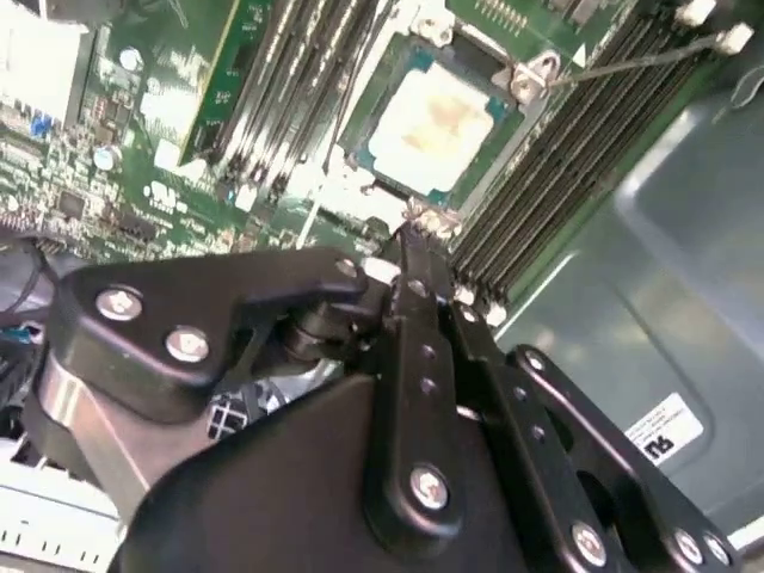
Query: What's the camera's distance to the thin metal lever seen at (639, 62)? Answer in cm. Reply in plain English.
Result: From where the picture was taken, the thin metal lever seen at (639, 62) is about 18.8 cm away.
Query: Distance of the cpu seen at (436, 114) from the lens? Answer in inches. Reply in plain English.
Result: The distance from the camera to the cpu seen at (436, 114) is 7.7 in.
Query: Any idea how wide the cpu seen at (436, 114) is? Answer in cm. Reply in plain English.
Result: The estimated width of the cpu seen at (436, 114) is 4.3 cm.
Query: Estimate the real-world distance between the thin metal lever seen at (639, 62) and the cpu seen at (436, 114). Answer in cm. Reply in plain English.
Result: The distance separating the thin metal lever seen at (639, 62) and the cpu seen at (436, 114) is roughly 8.3 cm.
